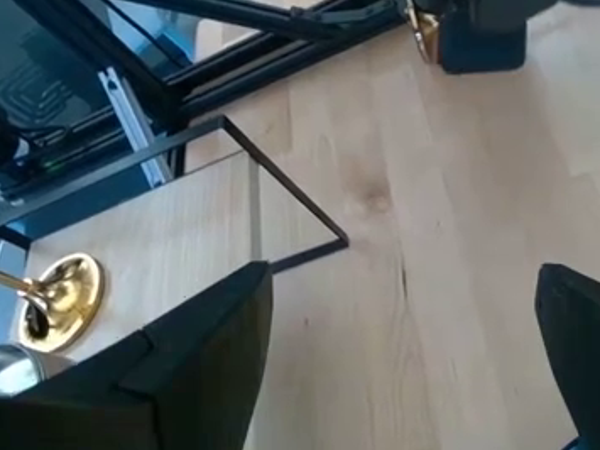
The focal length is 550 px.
How far are the gripper fingertips from the gold holder @ x=63, y=295? Tell me briefly.
329mm, roughly.
